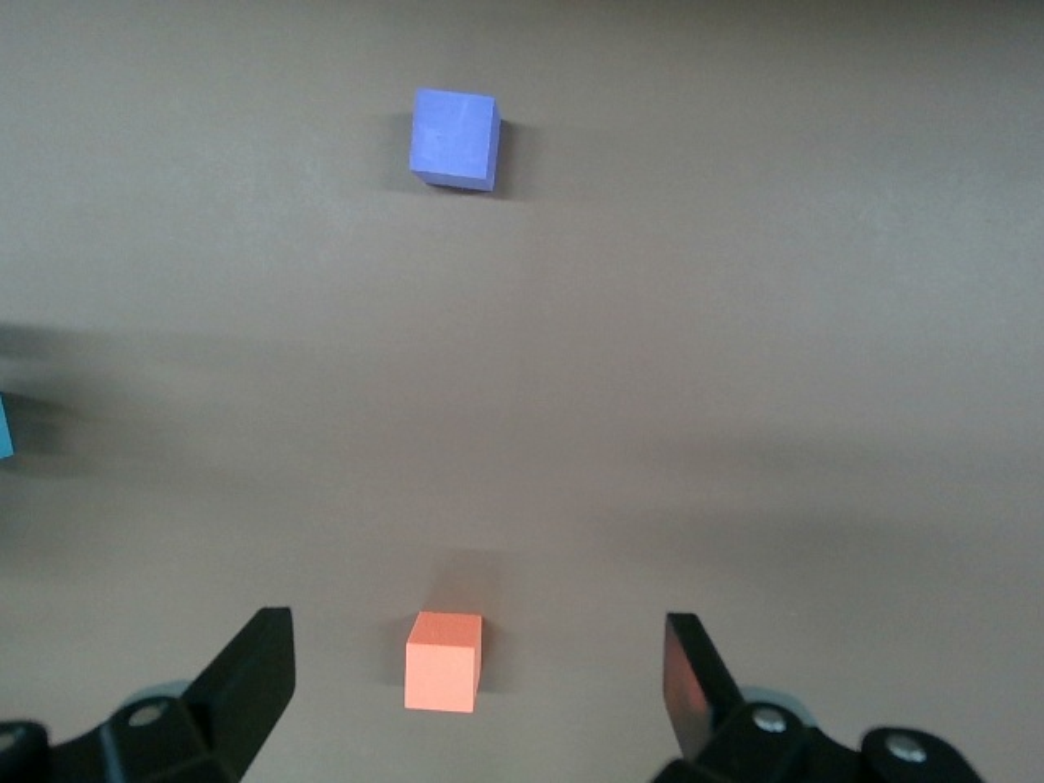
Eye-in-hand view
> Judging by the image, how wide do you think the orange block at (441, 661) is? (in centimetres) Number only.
6.8
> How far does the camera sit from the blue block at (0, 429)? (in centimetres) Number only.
58.0
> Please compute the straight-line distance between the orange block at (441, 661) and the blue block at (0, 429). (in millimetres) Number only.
460
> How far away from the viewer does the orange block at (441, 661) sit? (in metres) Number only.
0.548
